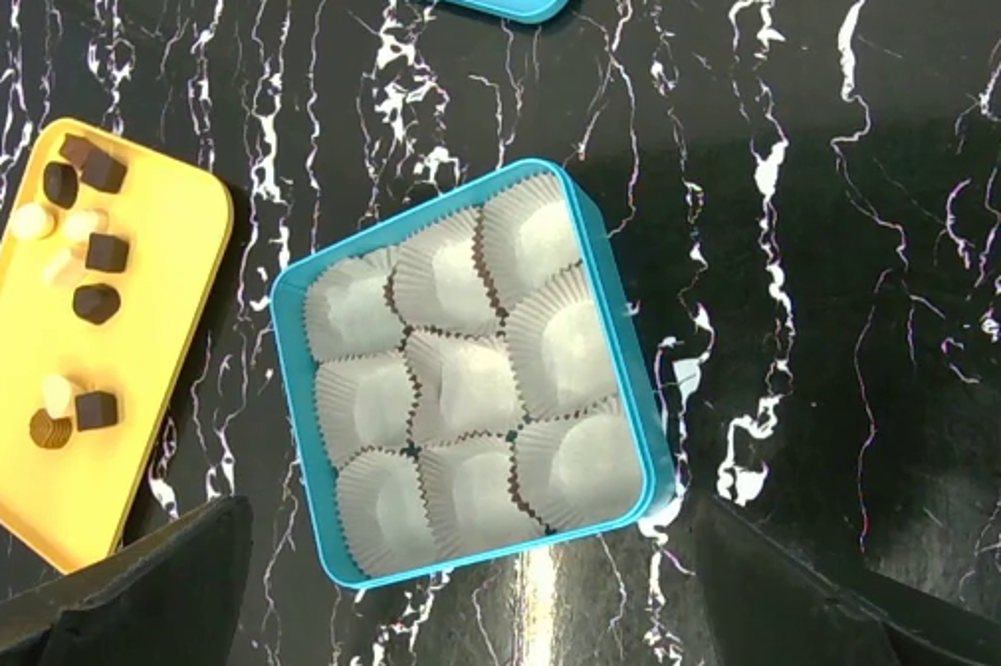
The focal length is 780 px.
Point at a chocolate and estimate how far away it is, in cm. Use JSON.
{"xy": [98, 302], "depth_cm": 55.9}
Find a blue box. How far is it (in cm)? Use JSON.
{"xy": [397, 228], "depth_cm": 42.1}
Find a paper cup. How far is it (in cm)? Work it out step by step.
Location: (379, 484)
Edges: (369, 453), (397, 571)
Span in pixels = sqrt((397 - 369)^2 + (571 - 453)^2) = 121 px
Actual span ≈ 6.8 cm
Depth = focal length * actual span / span in pixels = 780 * 6.8 / 121 = 43.8 cm
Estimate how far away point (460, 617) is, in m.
0.441
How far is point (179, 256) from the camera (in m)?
0.546
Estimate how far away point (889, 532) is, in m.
0.354
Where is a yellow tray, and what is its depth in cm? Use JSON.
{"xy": [62, 500], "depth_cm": 58.2}
